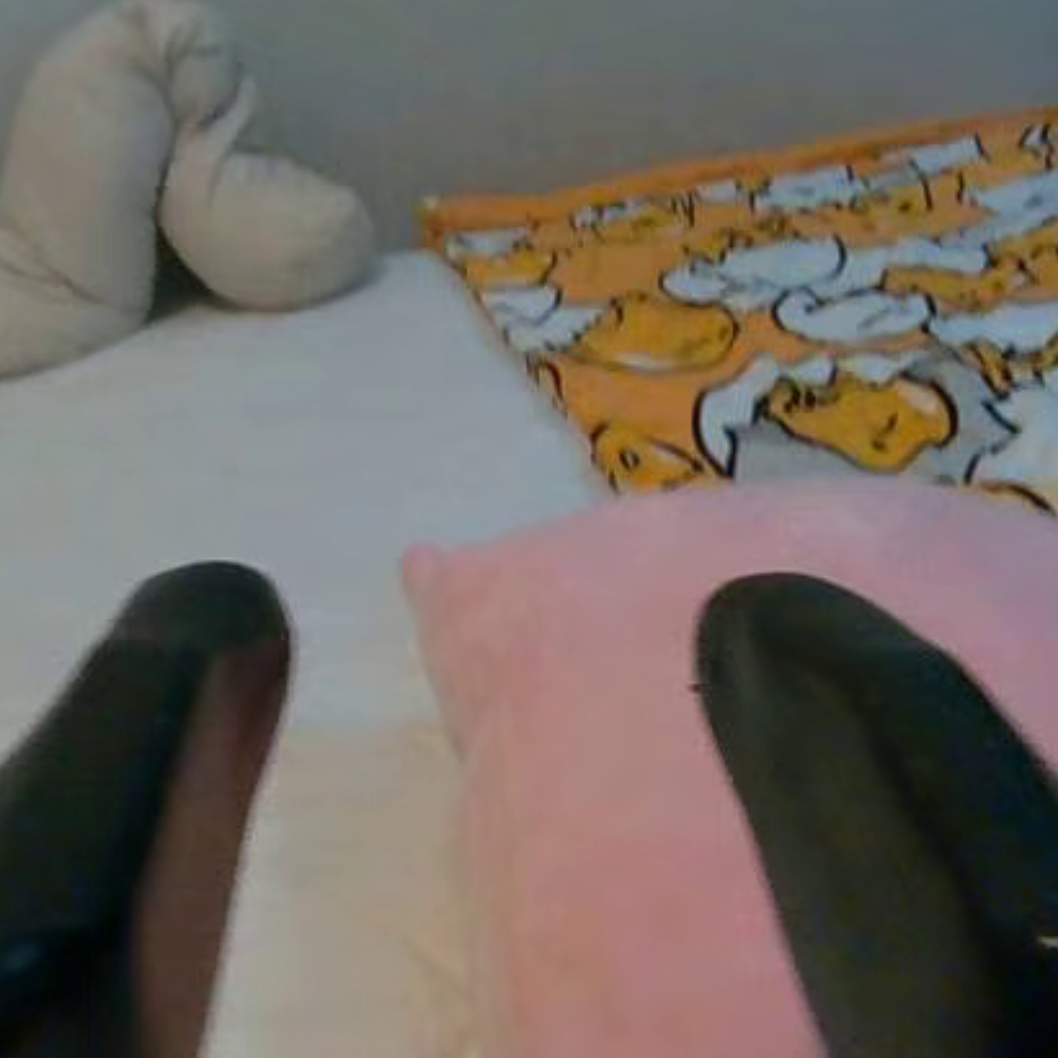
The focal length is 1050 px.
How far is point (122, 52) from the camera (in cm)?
103.3
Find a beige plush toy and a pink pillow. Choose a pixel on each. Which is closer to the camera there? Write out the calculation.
Beige plush toy: at (135, 109), depth ≈ 104.7 cm
Pink pillow: at (646, 1012), depth ≈ 18.6 cm
Compare the depths: 18.6 < 104.7
Answer: pink pillow
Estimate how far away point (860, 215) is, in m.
1.032
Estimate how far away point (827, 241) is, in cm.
97.6
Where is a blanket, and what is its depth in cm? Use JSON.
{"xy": [966, 303], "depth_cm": 79.7}
